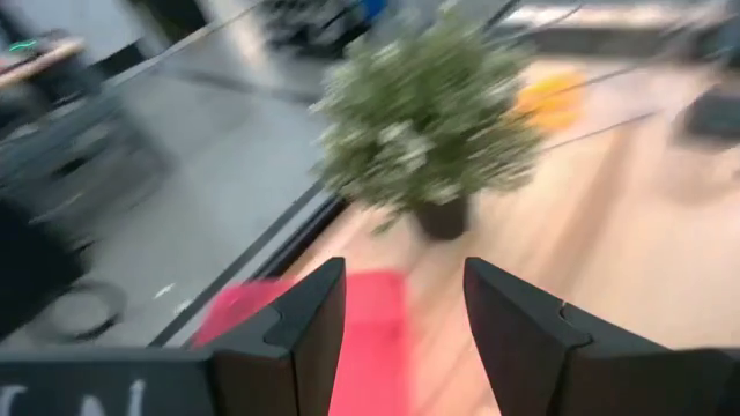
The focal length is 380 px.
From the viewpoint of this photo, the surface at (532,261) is 36.8 cm away.
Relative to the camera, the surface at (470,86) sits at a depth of 27.9 cm.
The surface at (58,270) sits 180.4 cm from the camera.
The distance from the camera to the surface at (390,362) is 33.8 cm.
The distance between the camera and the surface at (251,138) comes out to 244.3 cm.
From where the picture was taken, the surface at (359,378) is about 33.5 cm away.
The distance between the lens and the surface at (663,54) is 53.2 cm.
